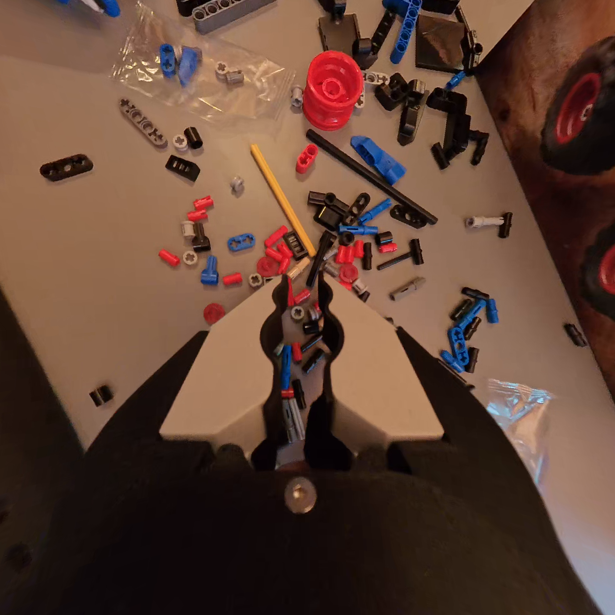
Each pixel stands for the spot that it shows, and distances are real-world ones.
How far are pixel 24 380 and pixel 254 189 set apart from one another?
0.147m

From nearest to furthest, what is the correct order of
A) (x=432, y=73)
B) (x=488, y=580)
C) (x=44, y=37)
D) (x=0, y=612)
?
(x=488, y=580) < (x=0, y=612) < (x=44, y=37) < (x=432, y=73)

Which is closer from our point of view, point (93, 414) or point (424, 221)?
point (93, 414)

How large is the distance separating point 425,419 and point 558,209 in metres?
0.185

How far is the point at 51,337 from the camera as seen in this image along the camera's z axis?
13.9 cm

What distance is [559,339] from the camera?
18.7cm

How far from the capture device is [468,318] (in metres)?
0.172

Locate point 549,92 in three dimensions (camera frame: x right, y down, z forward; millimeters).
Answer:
(132, -118, 151)

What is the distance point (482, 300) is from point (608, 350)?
8.9 cm

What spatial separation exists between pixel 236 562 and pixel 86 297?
15.1cm

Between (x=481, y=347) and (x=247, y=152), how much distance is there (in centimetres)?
18.6

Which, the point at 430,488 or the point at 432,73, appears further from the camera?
the point at 432,73

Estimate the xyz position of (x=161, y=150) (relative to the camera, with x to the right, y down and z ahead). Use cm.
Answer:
(-8.1, -8.7, 15.0)

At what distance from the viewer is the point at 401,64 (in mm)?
174

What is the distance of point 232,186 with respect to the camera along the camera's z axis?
0.150 metres

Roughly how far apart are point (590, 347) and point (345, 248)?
0.183 m

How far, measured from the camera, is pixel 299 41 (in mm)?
163

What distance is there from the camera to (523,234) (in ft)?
0.608

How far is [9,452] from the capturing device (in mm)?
120

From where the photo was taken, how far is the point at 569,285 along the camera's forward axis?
185 millimetres

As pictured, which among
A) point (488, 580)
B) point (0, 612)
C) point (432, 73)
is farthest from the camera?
point (432, 73)

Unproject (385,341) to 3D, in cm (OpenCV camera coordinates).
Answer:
(2.5, 1.1, 9.0)

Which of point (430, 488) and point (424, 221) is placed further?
point (424, 221)
